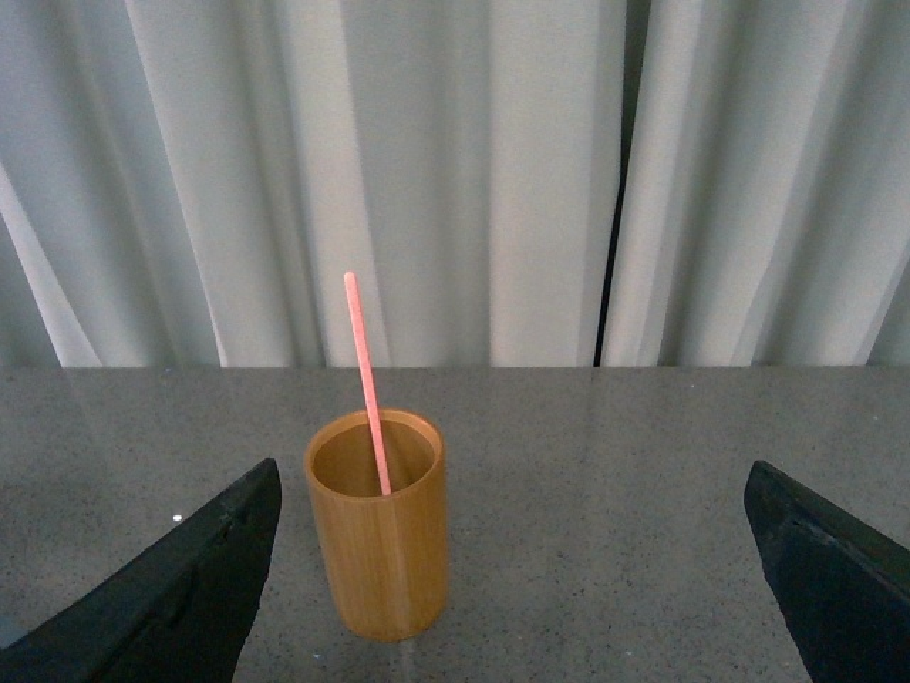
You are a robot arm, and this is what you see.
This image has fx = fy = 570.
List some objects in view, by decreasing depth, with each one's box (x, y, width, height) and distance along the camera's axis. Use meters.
- pink straw: [344, 272, 47, 223], 0.349 m
- brown cup: [304, 408, 144, 234], 0.319 m

